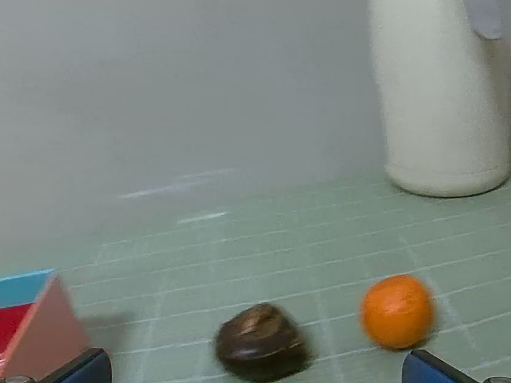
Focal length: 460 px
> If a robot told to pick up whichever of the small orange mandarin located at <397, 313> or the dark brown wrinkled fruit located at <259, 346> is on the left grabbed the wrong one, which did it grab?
The small orange mandarin
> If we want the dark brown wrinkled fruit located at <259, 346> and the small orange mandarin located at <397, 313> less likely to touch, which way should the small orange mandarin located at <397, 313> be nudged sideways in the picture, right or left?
Right
